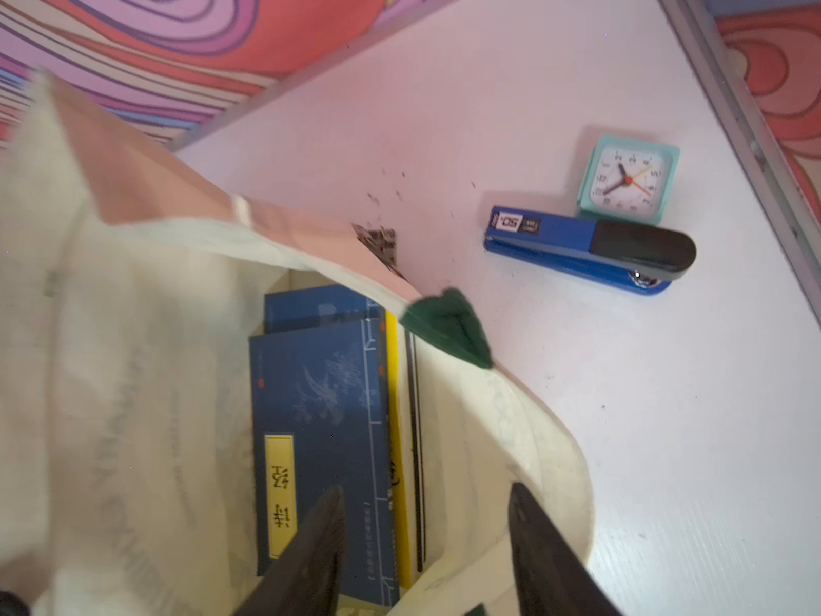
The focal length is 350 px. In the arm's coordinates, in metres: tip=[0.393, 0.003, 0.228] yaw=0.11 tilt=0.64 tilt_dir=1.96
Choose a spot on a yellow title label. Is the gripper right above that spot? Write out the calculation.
Yellow title label: pixel (279, 443)
Going straight down, the gripper lands at: (484, 407)
Offset right in the image ≈ -0.149 m
Offset up in the image ≈ -0.021 m
Image right, in the arm's axes = (cos(yaw), sin(yaw)) = (cos(0.11), sin(0.11)) = (0.994, 0.110)
Image up, in the arm's axes = (-sin(yaw), cos(yaw)) = (-0.110, 0.994)
Move = offset right * image right + offset up * image up = -0.149 * (0.994, 0.110) + (-0.021) * (-0.110, 0.994) = (-0.146, -0.037) m
Target = tip + move = (0.393, 0.003) + (-0.146, -0.037) = (0.247, -0.034) m
Distance to move = sqrt((-0.146)^2 + (-0.037)^2) = 0.151 m
Lined up (within 0.02 m)? 0.151 >= 0.02, so no
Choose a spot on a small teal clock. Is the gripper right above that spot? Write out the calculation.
Small teal clock: pixel (625, 189)
Going straight down, the gripper lands at: (484, 407)
Offset right in the image ≈ 0.119 m
Offset up in the image ≈ 0.167 m
Image right, in the arm's axes = (cos(yaw), sin(yaw)) = (cos(0.11), sin(0.11)) = (0.994, 0.110)
Image up, in the arm's axes = (-sin(yaw), cos(yaw)) = (-0.110, 0.994)
Move = offset right * image right + offset up * image up = 0.119 * (0.994, 0.110) + 0.167 * (-0.110, 0.994) = (0.100, 0.179) m
Target = tip + move = (0.393, 0.003) + (0.100, 0.179) = (0.493, 0.182) m
Distance to move = sqrt(0.100^2 + 0.179^2) = 0.205 m
Lined up (within 0.02 m)? 0.205 >= 0.02, so no
